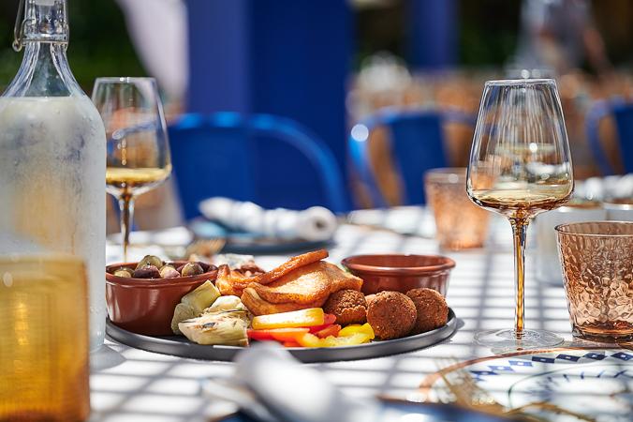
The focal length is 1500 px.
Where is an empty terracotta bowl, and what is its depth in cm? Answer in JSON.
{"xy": [400, 272], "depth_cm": 128.6}
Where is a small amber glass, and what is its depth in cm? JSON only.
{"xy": [598, 278], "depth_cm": 123.7}
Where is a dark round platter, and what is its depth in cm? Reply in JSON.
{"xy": [297, 352], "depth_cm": 117.0}
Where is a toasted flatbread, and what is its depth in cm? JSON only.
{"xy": [308, 284], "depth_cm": 123.1}
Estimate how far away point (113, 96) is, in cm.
150.6
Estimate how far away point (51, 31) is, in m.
1.209
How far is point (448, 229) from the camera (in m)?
1.734
